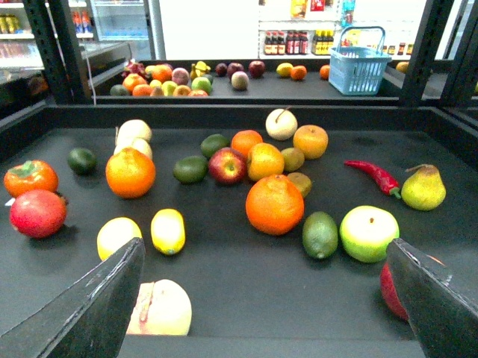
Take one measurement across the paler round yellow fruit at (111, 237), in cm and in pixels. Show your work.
Real size ≈ 6.6 cm
Edge pixels: (97, 246), (135, 223)
Apparent size = √((135 − 97)² + (246 − 223)²) = 44 px
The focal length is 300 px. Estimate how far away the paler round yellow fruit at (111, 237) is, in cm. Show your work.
Depth = focal length × real size / apparent size = 300 × 6.6 / 44 = 45.0 cm
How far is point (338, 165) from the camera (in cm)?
76.5
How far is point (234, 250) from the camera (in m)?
0.51
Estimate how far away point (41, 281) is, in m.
0.45
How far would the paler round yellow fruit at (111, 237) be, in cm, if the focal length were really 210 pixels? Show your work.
Depth = focal length × real size / apparent size = 210 × 6.6 / 44 = 31.5 cm
